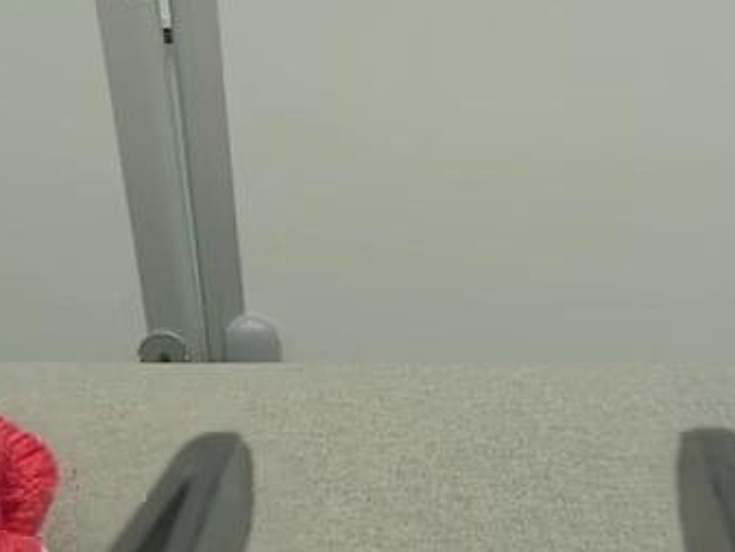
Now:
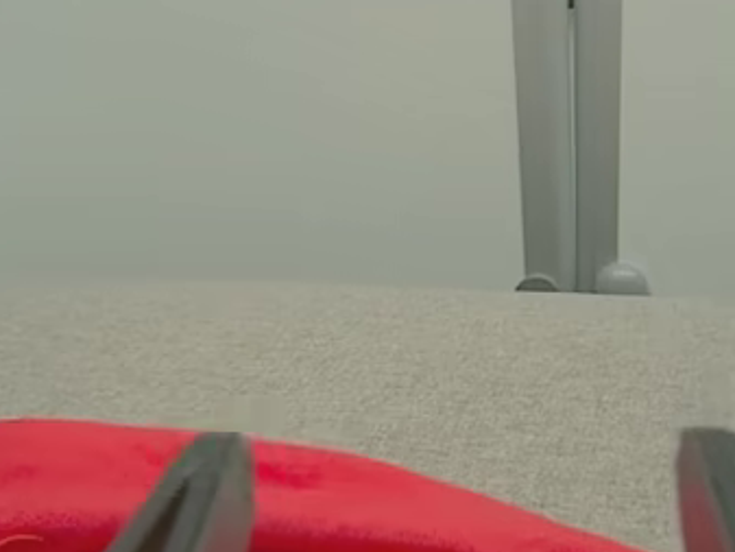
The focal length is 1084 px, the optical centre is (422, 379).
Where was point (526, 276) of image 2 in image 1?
[150, 332]
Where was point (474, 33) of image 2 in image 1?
[68, 82]
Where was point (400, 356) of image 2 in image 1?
out of view
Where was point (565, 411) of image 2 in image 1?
[82, 511]
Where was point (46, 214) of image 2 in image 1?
out of view
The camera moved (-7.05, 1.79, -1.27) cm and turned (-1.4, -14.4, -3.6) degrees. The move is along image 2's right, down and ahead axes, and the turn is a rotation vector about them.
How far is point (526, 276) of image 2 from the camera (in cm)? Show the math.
Match in image 1: (150, 332)
Lens distortion: small
Corrected for the turn = (150, 332) rotated by (1.4, 14.4, 3.6) degrees = (432, 299)
Shift in x = 432 − 526 = -94 px
Pixels from centre = 432 − 422 = 10 px
Depth = (focal length × move right − pixels from centre × move ahead) ÷ shift = (1084 × (-7.05) − 10 × (-1.27)) ÷ (-94) = (-7642.2 − (-12.7)) ÷ (-94) = -7629.5 ÷ (-94) = 81.2 cm
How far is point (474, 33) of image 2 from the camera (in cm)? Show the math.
Match in image 1: (68, 82)
Lens distortion: small
Corrected for the turn = (68, 82) rotated by (1.4, 14.4, 3.6) degrees = (370, 55)
Shift in x = 370 − 474 = -104 px
Pixels from centre = 370 − 422 = -52 px
Depth = (focal length × move right − pixels from centre × move ahead) ÷ shift = (1084 × (-7.05) − (-52) × (-1.27)) ÷ (-104) = (-7642.2 − 66.04) ÷ (-104) = -7708.24 ÷ (-104) = 74.1 cm
